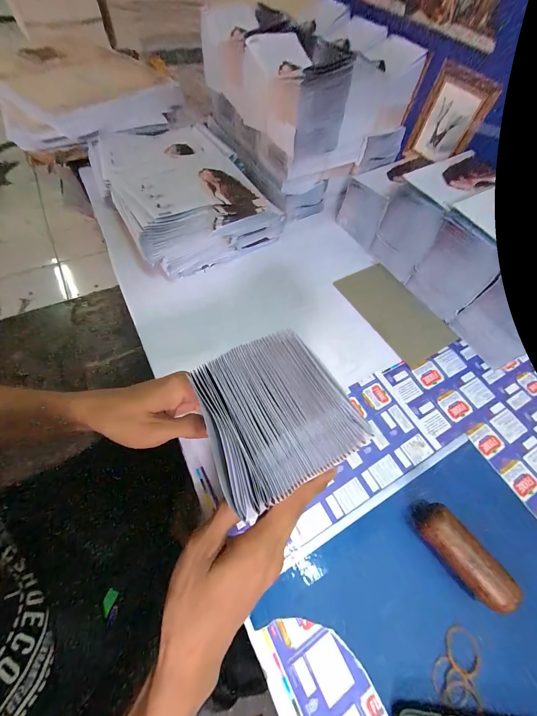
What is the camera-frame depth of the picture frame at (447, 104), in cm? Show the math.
Opposite edges: (474, 71), (432, 161)
Actual size across the line of sight ≈ 18.5 cm
Size in pixels = sqrt((474 - 432)^2 + (161 - 71)^2) = 99 px
Focal length ≈ 270 px
Distance = focal length * actual size / size in pixels = 270 * 18.5 / 99 = 50.5 cm
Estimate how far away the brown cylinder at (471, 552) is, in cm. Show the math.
Opposite edges: (414, 503), (515, 610)
Actual size across the line of sight ≈ 16.0 cm
Size in pixels = sqrt((515 - 414)^2 + (610 - 503)^2) = 147 px
Distance = focal length * actual size / size in pixels = 270 * 16.0 / 147 = 29.4 cm
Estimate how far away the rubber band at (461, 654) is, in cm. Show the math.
Opposite edges: (458, 625), (468, 678)
Actual size across the line of sight ≈ 5.5 cm
Size in pixels = sqrt((468 - 458)^2 + (678 - 625)^2) = 54 px
Distance = focal length * actual size / size in pixels = 270 * 5.5 / 54 = 27.5 cm
